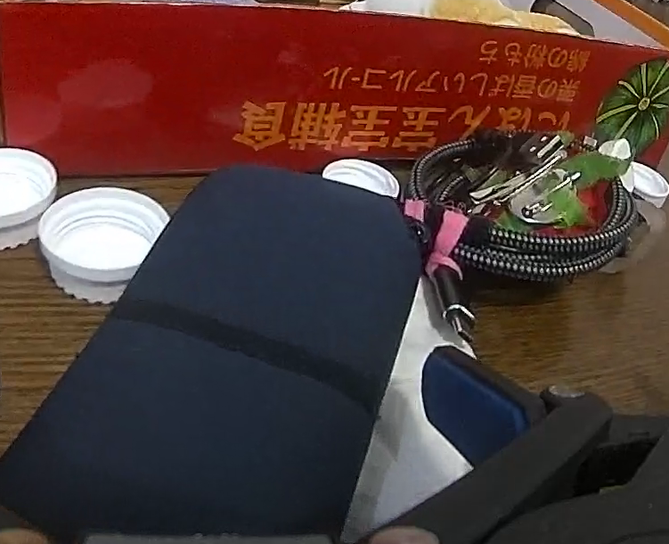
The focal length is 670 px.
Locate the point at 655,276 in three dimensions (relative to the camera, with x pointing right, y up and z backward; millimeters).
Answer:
(140, -6, -265)

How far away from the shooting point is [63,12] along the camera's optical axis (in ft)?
0.63

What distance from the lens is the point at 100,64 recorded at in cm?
20.8

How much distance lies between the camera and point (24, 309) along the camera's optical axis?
18.7 centimetres

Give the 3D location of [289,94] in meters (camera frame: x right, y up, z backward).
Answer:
(-0.016, 0.065, -0.239)

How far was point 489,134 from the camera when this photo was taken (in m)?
0.26

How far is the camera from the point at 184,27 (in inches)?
8.19

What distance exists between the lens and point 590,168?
0.24 metres

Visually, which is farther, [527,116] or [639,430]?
[527,116]

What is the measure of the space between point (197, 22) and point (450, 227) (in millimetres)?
108

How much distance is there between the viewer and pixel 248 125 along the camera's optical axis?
24.3 centimetres

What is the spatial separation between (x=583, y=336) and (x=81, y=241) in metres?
0.17

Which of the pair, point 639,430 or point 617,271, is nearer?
point 639,430

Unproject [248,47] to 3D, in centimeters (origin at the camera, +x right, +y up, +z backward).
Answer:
(-2.9, 7.8, -22.1)

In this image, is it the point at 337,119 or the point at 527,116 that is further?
the point at 527,116

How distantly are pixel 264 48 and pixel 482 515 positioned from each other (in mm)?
188

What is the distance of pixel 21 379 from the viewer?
168 millimetres

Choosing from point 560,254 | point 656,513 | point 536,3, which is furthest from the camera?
point 536,3

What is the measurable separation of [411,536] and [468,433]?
0.06 metres

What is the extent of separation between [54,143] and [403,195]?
0.452ft

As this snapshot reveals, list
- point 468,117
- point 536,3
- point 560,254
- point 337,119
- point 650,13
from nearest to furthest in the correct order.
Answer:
point 560,254 → point 337,119 → point 468,117 → point 536,3 → point 650,13

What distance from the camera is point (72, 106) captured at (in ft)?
0.71

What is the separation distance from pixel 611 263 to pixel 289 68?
15.1cm
